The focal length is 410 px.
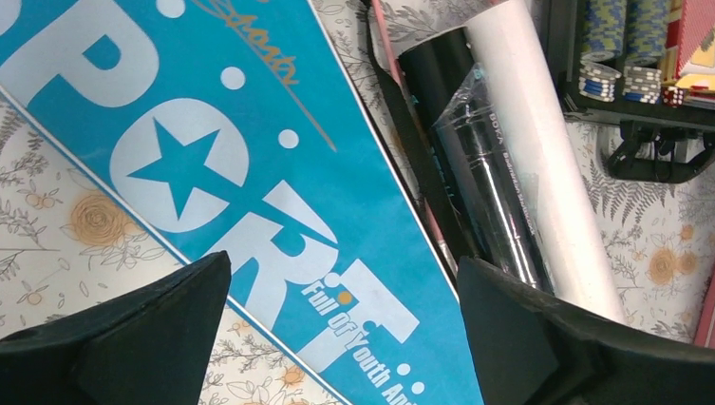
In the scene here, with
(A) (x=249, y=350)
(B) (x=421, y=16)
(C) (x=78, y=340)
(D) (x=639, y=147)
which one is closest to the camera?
(C) (x=78, y=340)

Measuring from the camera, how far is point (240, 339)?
13.95 inches

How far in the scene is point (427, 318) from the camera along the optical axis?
36.0cm

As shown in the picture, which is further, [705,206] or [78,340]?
[705,206]

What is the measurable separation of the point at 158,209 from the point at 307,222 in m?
0.116

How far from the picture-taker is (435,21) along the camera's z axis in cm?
40.3

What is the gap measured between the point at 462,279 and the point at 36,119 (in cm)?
31.6

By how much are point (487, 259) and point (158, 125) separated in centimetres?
29.9

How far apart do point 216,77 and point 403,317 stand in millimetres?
250

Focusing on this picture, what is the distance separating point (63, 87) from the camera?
0.289 m

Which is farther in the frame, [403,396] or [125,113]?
[403,396]

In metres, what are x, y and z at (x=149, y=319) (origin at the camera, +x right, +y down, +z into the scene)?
(-0.047, 0.027, 0.090)

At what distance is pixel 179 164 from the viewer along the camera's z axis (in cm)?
30.9

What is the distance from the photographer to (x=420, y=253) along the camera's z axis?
35.9 centimetres

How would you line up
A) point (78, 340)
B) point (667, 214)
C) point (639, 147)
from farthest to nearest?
point (667, 214) → point (639, 147) → point (78, 340)

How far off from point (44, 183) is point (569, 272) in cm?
46.1

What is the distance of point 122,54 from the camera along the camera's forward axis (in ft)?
0.977

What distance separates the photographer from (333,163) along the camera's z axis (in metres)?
0.339

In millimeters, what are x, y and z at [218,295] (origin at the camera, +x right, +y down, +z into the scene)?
(-49, 33, 141)

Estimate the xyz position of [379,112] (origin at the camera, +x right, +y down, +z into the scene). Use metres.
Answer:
(0.020, -0.084, 0.388)

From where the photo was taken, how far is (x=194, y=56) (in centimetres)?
31.0

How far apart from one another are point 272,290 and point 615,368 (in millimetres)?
296

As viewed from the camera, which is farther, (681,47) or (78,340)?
(681,47)
